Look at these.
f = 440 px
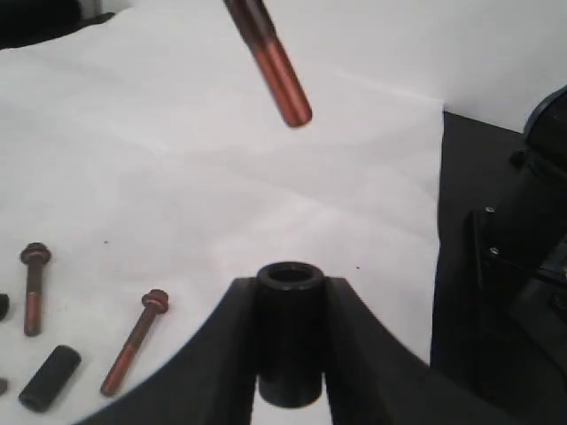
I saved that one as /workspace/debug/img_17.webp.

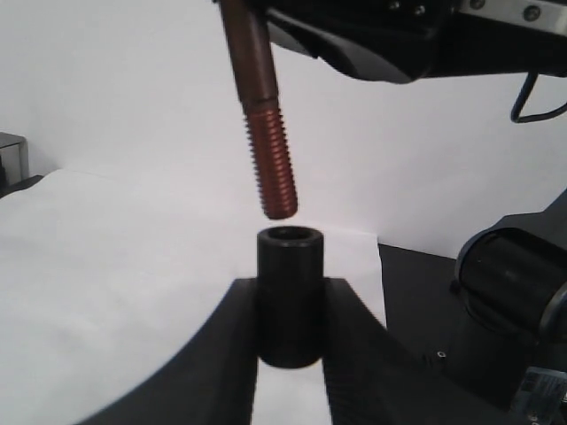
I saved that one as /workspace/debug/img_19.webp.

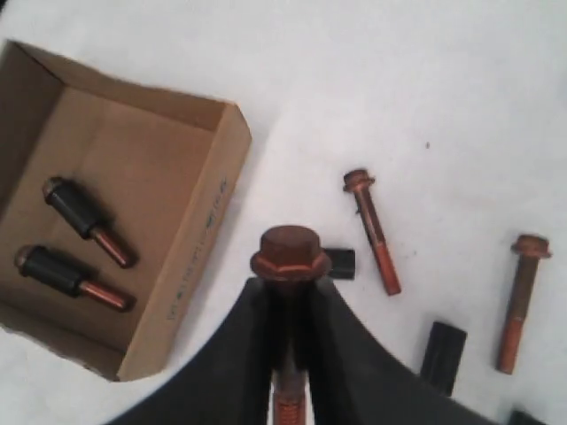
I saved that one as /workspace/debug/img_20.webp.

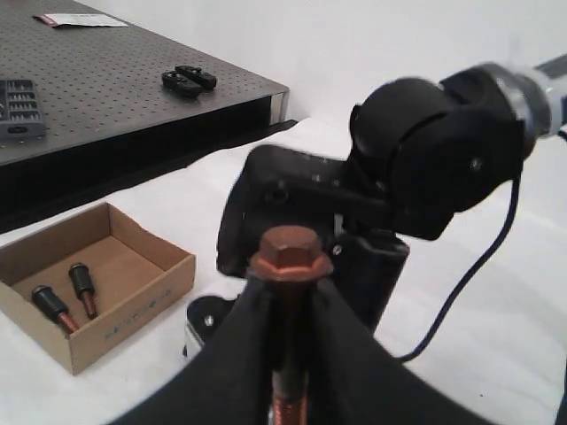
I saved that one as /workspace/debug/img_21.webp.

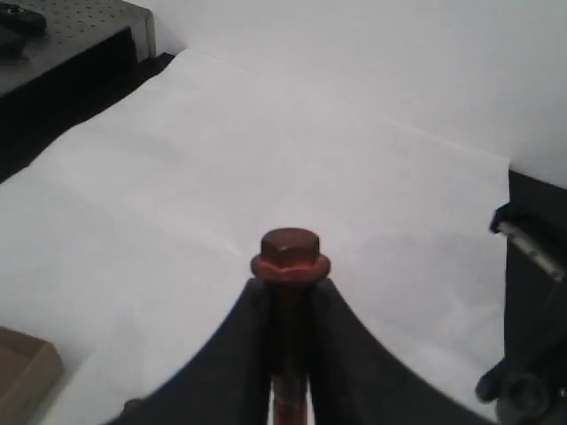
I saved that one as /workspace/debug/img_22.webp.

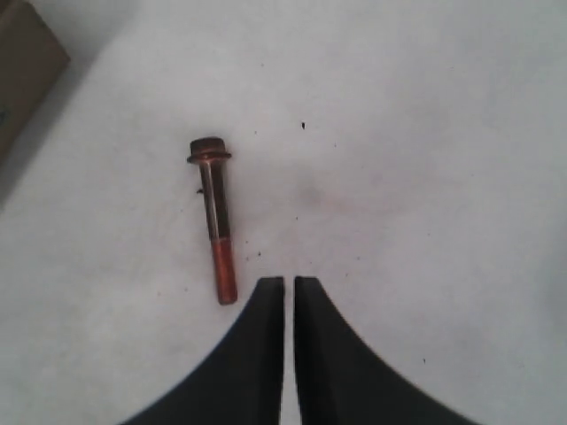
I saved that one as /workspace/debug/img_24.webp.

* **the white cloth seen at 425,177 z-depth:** 241mm
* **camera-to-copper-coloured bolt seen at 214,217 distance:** 206mm
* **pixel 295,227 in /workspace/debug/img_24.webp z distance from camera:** 221mm
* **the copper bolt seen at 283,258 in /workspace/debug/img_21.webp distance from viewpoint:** 101mm
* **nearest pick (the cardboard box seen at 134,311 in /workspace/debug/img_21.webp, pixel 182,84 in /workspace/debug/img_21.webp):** the cardboard box seen at 134,311 in /workspace/debug/img_21.webp
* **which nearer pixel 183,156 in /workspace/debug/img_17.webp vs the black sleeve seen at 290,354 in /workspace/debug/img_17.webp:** the black sleeve seen at 290,354 in /workspace/debug/img_17.webp
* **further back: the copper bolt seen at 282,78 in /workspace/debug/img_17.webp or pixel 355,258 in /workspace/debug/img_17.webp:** pixel 355,258 in /workspace/debug/img_17.webp
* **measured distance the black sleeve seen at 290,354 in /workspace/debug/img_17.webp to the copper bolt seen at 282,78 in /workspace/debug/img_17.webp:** 67mm
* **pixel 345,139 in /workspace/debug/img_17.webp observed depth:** 562mm
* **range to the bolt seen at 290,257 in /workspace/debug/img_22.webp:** 106mm
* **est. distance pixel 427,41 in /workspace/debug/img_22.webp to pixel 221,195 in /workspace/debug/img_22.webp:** 355mm
